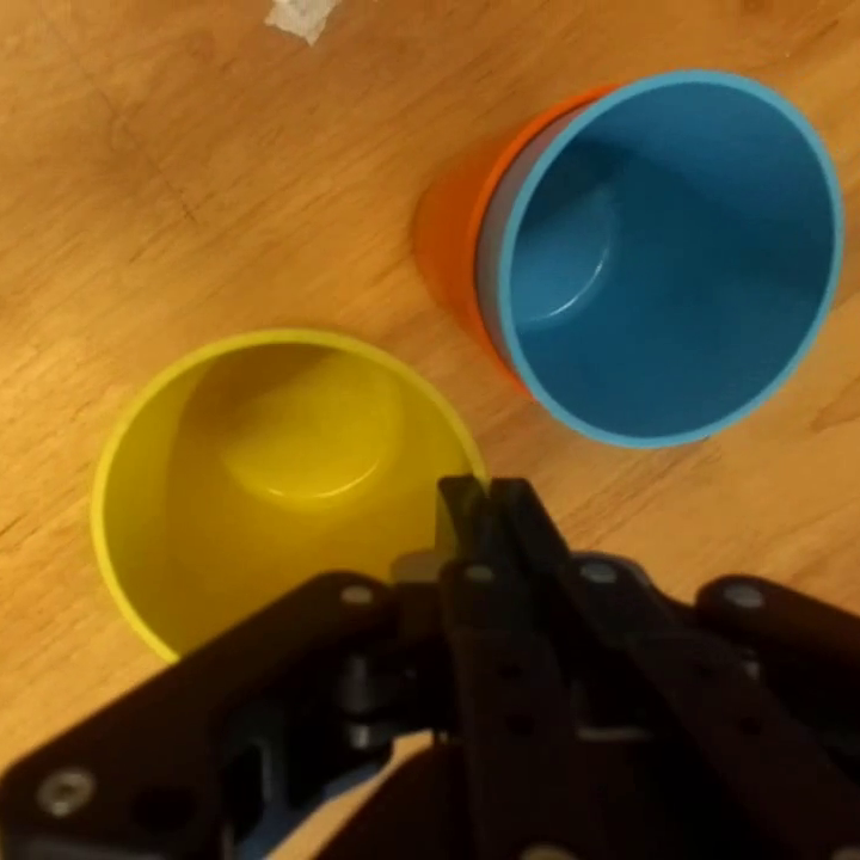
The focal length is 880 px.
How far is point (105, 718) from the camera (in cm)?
9.6
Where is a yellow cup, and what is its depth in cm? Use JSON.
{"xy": [286, 443], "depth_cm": 25.5}
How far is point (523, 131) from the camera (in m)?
0.192
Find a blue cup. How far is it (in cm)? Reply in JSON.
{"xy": [657, 264], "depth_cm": 24.6}
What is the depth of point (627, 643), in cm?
10.5
